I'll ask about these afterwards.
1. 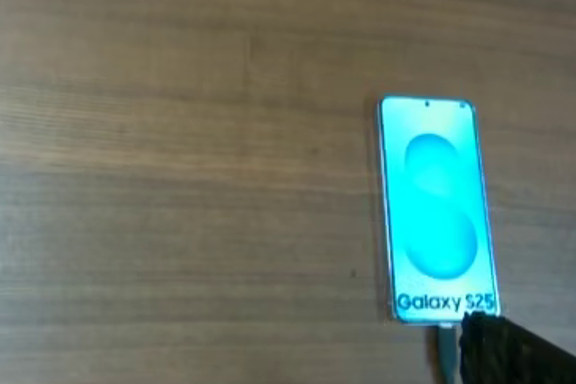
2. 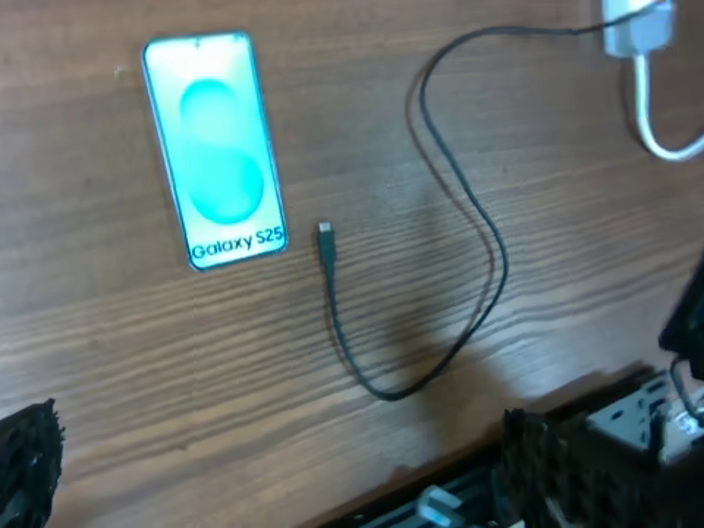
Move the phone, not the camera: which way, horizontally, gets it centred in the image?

right

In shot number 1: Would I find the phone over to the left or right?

right

